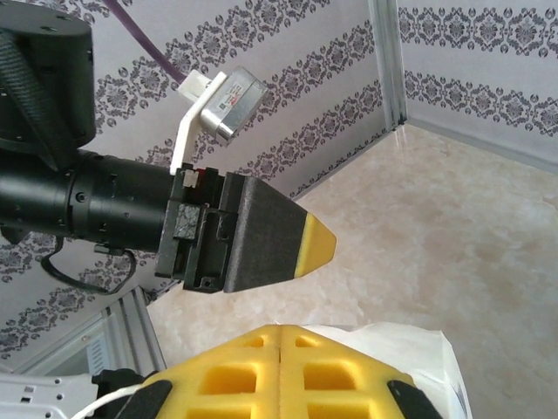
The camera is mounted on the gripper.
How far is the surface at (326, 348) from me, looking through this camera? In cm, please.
Close to 7.6 centimetres.
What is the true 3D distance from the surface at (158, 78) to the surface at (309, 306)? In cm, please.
Somewhere around 44.7 centimetres.
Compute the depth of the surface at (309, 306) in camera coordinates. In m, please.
It's 0.552 metres away.
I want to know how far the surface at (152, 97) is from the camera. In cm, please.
Maybe 57.0 centimetres.
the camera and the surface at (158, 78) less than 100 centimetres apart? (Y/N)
Y
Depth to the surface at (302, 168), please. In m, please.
Roughly 0.809 metres.
